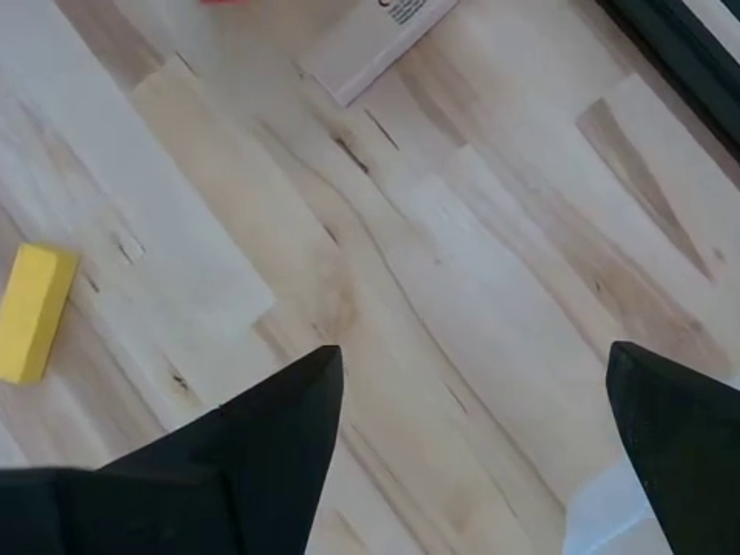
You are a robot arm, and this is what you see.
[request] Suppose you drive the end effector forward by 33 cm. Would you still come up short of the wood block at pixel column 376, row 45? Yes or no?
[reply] no
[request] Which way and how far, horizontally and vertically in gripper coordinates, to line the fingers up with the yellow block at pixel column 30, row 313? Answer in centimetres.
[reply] The alignment correction needed for the yellow block at pixel column 30, row 313 in the gripper frame is 22.8 cm to the left and 5.6 cm down.
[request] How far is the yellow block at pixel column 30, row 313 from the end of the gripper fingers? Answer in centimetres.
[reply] 27.9 cm away.
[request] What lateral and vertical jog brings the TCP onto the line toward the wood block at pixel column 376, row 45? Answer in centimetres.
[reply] Roughly 3.8 cm to the left and 7.9 cm up.
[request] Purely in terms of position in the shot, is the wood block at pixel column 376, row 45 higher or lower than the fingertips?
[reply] The wood block at pixel column 376, row 45 is higher in the shot.
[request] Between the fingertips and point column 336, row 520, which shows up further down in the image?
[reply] In the image, point column 336, row 520 appears further down.
